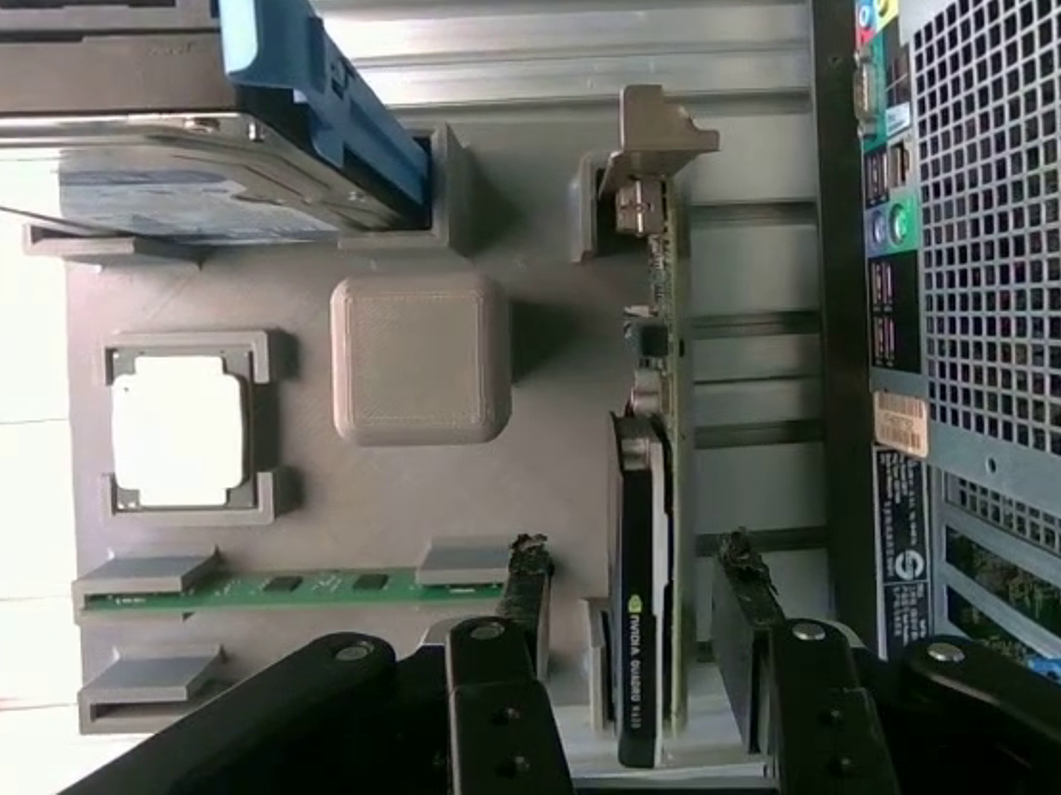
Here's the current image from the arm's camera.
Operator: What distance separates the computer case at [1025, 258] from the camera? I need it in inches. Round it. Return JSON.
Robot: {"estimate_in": 7}
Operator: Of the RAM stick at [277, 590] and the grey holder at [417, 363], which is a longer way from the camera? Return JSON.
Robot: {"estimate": "RAM stick"}
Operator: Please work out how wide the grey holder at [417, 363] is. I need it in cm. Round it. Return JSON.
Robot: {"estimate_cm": 3}
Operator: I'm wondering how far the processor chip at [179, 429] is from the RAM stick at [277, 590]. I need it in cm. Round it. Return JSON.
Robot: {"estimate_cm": 6}
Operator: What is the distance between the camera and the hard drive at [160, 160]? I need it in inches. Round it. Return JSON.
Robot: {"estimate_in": 5}
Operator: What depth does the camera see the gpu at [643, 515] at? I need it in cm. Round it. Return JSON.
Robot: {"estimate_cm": 19}
